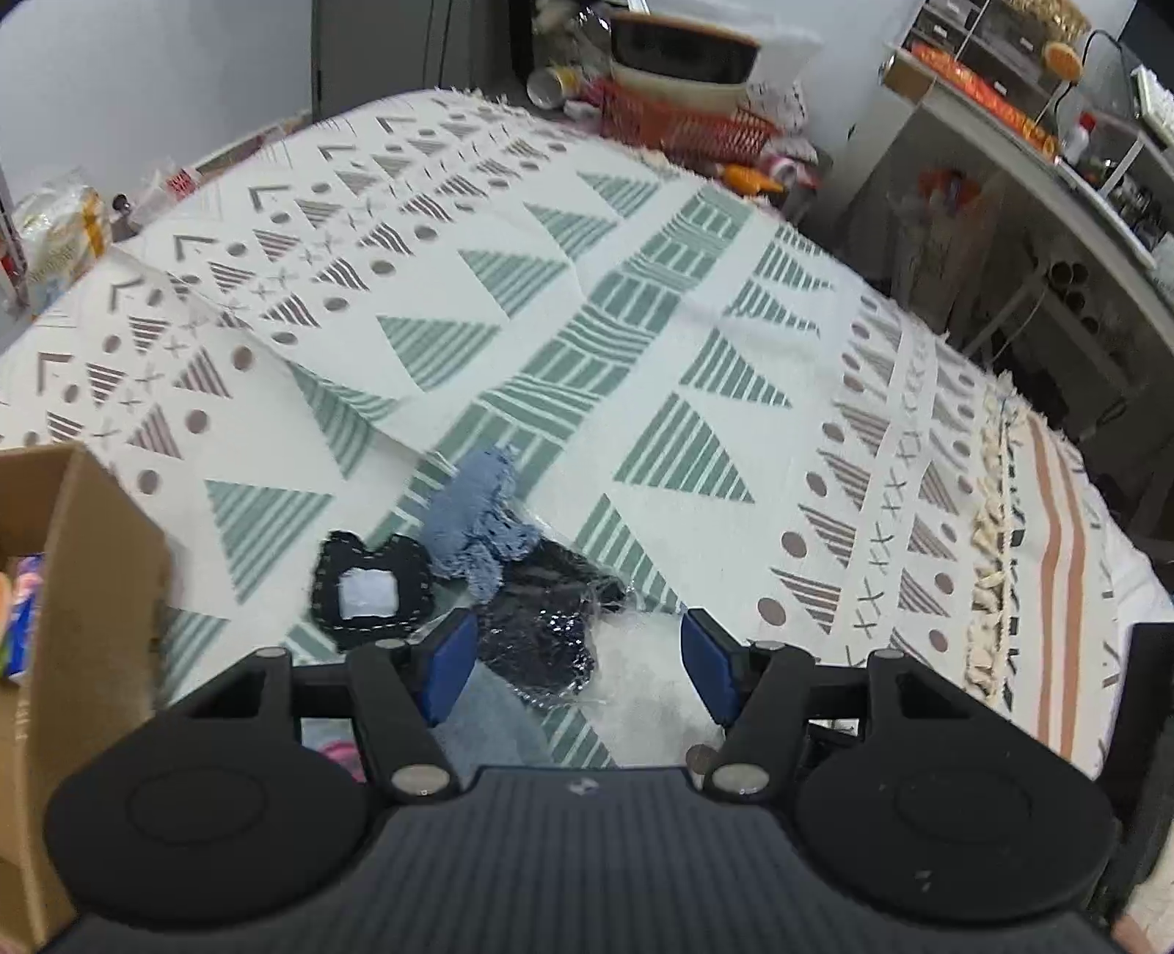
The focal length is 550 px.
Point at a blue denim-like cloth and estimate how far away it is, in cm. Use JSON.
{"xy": [470, 531], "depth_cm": 22.2}
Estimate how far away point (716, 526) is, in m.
0.276
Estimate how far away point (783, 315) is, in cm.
37.8
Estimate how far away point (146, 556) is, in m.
0.186
